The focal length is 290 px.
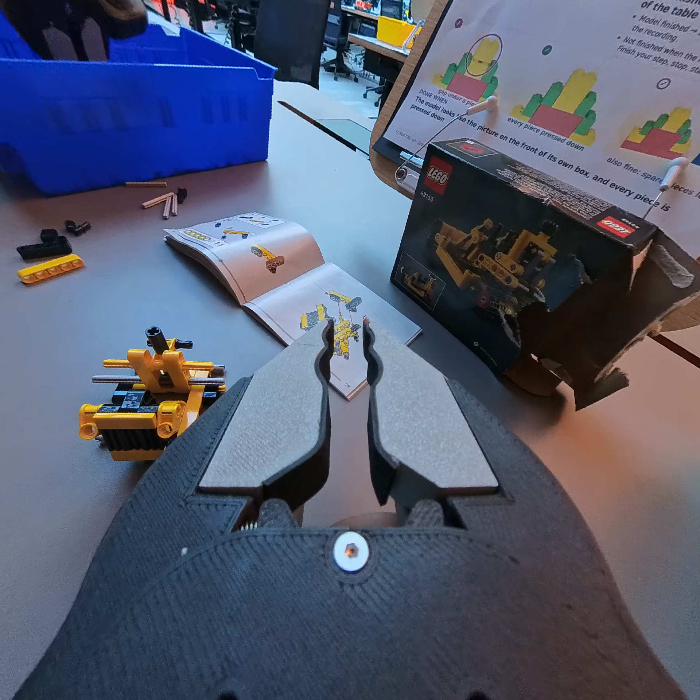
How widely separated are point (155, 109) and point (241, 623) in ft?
1.386

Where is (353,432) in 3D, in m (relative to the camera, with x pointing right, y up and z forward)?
(0.002, -0.053, 0.190)

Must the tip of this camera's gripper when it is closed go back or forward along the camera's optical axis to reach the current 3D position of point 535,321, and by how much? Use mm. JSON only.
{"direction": "forward", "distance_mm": 62}

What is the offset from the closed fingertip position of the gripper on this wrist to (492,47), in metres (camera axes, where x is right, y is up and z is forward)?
(0.123, 0.246, 0.101)

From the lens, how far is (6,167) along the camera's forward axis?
0.846 ft

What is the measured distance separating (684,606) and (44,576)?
317 mm

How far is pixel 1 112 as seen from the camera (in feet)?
0.757

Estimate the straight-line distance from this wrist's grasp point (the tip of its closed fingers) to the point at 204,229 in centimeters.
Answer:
21.0

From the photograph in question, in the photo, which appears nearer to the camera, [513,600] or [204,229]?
[513,600]

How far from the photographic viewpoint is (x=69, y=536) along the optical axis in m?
0.135

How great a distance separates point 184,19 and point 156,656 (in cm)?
635.8

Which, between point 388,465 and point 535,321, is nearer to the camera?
point 388,465

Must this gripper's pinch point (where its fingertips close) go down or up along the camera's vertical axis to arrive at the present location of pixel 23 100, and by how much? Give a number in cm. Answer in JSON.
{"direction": "up", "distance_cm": 18.5}

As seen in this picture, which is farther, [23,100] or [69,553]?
[23,100]

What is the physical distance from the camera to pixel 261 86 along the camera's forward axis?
0.355 m

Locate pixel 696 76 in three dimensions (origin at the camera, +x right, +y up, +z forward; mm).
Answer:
(227, 180, 193)

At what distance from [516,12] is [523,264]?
228 mm

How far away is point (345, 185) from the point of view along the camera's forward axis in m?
0.426

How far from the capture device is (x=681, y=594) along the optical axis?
6.41 inches

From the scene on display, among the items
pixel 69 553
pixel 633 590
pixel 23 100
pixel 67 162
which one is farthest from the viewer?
pixel 67 162

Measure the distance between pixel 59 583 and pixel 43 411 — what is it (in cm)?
9.1

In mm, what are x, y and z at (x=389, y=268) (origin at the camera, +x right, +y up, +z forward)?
(42, 87, 314)

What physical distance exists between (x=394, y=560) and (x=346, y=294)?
23.7cm

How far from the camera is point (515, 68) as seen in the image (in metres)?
0.246

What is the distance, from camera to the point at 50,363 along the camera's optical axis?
0.185 metres

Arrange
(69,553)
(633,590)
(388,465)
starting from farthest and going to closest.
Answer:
1. (633,590)
2. (69,553)
3. (388,465)

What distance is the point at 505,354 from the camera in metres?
0.225
